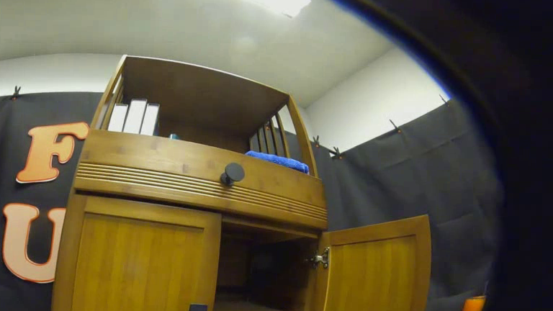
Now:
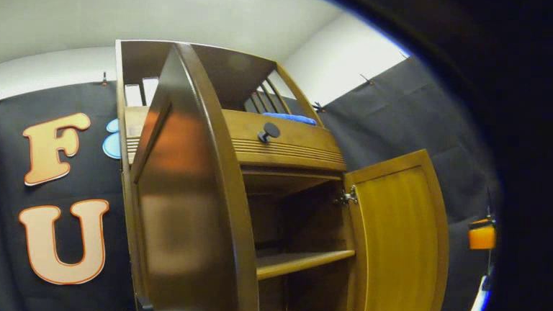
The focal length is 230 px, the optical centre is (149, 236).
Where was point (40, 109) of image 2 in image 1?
[53, 110]
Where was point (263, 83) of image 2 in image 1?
[271, 119]
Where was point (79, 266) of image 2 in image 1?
[43, 266]
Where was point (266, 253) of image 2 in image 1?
[227, 298]
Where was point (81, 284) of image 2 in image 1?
[40, 283]
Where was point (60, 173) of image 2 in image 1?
[48, 177]
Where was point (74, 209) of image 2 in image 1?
[51, 213]
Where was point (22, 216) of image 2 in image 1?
[6, 209]
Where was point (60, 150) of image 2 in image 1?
[54, 155]
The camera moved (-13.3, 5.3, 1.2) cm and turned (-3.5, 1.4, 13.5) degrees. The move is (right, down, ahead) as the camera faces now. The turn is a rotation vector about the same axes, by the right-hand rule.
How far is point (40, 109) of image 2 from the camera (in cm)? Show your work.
In image 1: (53, 110)
Lens distortion: too large to triangulate
Estimated depth ≈ 77.5 cm
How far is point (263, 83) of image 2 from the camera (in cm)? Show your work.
In image 1: (271, 119)
Lens distortion: too large to triangulate
Estimated depth ≈ 64.9 cm
